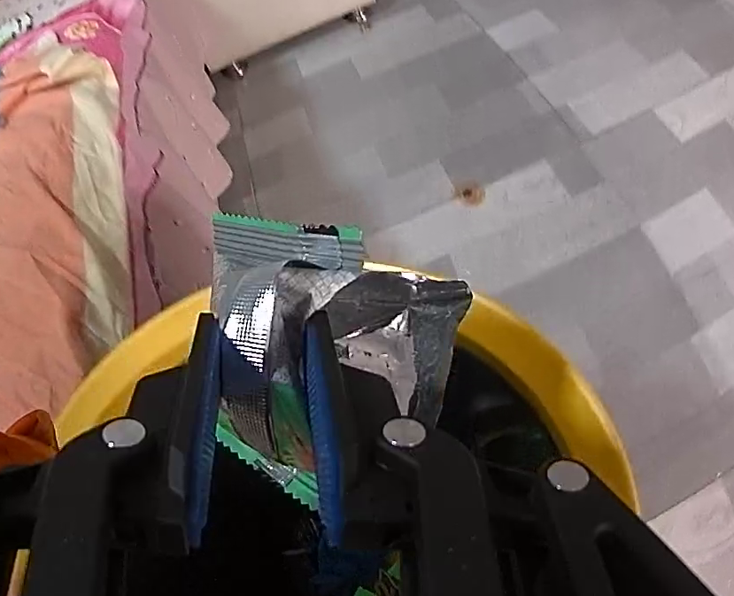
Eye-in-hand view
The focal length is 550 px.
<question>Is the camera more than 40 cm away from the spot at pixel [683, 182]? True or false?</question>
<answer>True</answer>
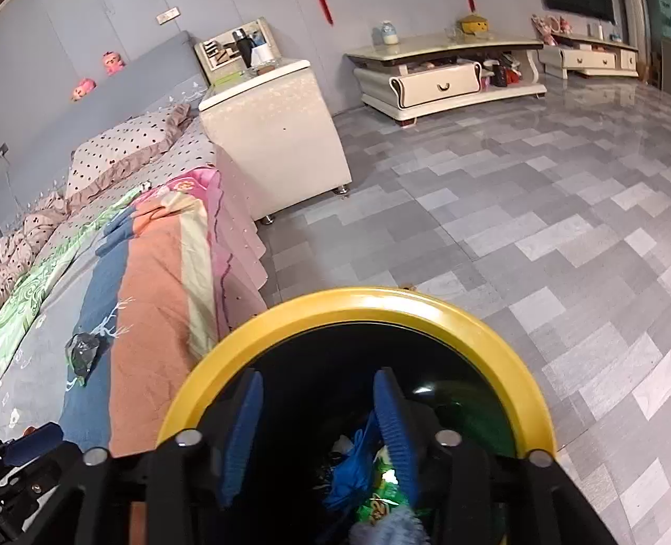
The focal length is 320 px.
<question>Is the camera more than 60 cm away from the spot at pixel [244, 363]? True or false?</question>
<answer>False</answer>
